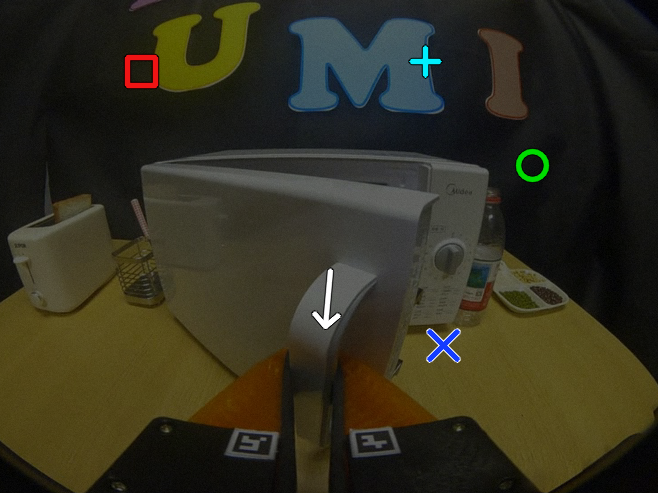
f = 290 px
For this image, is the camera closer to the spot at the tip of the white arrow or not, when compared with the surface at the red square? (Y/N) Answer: Y.
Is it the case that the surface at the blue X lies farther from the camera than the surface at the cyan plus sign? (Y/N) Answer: N.
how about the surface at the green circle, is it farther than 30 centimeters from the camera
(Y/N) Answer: Y.
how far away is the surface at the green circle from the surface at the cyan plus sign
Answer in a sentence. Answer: In the real scene, the surface at the cyan plus sign and the surface at the green circle are separated by 39.3 centimeters, point to point.
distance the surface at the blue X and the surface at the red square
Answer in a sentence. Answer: The surface at the red square lies at a distance from the surface at the blue X of about 96.6 centimeters.
